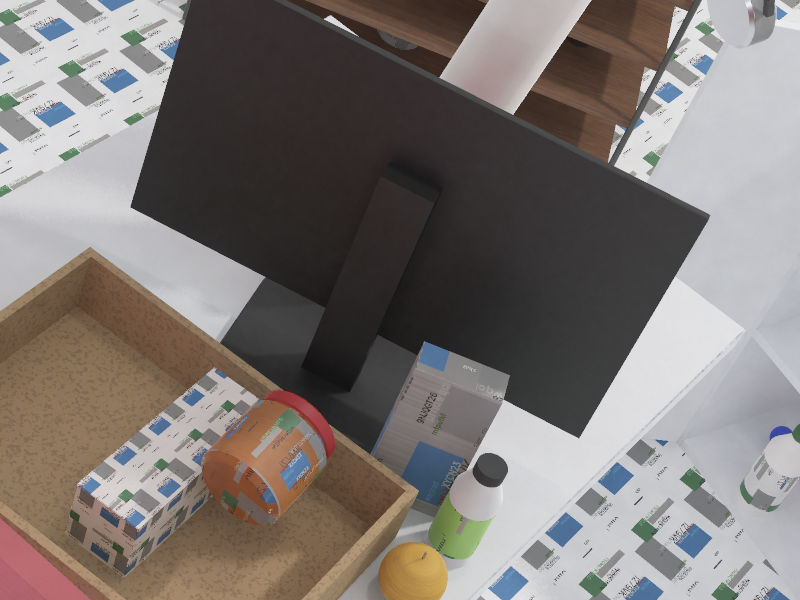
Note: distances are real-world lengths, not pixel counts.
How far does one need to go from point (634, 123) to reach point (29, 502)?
1.875m

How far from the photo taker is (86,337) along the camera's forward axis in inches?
73.82

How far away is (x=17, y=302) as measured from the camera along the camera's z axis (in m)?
1.781

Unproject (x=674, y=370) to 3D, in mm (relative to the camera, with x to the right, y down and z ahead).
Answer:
(302, 77, 2110)

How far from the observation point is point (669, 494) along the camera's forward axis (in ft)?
9.841

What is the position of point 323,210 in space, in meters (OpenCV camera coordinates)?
(-0.073, -0.085, 1.827)

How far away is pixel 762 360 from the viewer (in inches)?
117.81

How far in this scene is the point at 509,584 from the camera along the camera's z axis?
9.111 ft

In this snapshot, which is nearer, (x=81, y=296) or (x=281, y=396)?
(x=281, y=396)

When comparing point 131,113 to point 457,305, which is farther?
point 131,113

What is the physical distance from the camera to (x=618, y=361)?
181.0 cm

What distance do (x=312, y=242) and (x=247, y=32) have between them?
0.754 ft

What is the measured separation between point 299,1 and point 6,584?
250.2cm

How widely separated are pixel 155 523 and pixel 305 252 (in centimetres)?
33.0

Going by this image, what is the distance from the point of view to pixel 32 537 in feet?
5.279

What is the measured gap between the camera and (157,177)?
187.7 centimetres

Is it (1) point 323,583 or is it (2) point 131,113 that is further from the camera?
(2) point 131,113

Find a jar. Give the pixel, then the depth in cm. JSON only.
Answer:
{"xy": [268, 457], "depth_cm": 166.5}
